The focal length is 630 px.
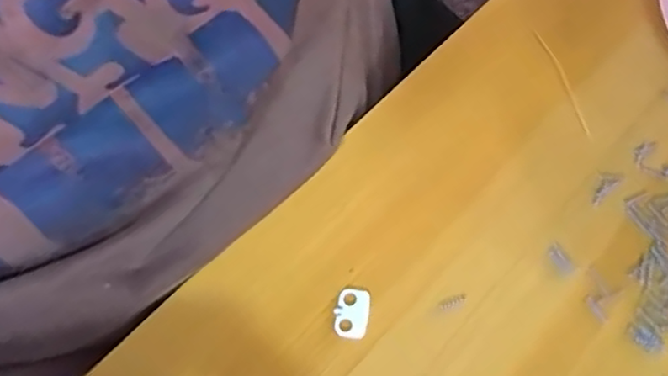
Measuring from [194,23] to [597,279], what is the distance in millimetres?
179

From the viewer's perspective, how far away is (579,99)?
0.28 meters

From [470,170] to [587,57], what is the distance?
8.5cm

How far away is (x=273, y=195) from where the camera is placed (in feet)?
0.88

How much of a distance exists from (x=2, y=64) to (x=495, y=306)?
0.18 meters

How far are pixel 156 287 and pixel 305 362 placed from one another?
62 mm

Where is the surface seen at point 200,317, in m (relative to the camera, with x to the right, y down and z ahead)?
(-0.051, 0.050, 0.258)

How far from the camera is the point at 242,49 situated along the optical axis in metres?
0.23

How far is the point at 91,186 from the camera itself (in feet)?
0.74

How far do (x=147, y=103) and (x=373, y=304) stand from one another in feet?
0.37

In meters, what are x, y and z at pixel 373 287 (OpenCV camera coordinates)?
(0.016, 0.039, 0.252)

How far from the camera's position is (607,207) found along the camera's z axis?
256 mm

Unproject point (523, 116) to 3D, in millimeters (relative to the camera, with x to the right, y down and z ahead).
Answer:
(86, -32, 275)

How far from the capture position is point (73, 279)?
0.761ft

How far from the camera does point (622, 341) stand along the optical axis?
23.5 cm

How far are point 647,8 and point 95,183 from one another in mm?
261

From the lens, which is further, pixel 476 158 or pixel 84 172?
pixel 476 158

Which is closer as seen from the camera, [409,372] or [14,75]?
[14,75]

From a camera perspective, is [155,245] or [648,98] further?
[648,98]

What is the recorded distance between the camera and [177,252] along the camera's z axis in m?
0.24

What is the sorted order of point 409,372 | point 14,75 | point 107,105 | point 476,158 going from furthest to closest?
point 476,158, point 409,372, point 107,105, point 14,75

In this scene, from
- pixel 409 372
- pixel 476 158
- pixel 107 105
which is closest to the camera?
pixel 107 105

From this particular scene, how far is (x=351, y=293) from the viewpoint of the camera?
9.93 inches
